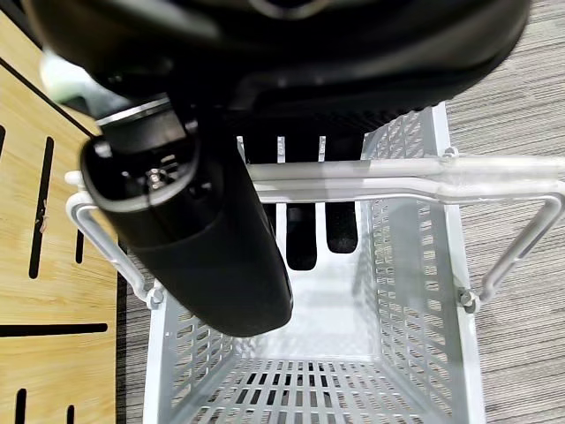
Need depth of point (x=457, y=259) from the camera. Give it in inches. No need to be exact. 8
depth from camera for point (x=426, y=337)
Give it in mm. 255
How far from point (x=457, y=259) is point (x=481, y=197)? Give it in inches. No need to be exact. 5
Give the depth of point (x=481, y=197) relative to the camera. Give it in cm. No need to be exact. 10
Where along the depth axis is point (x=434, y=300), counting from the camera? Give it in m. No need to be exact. 0.21
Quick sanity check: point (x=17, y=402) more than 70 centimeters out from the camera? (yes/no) No
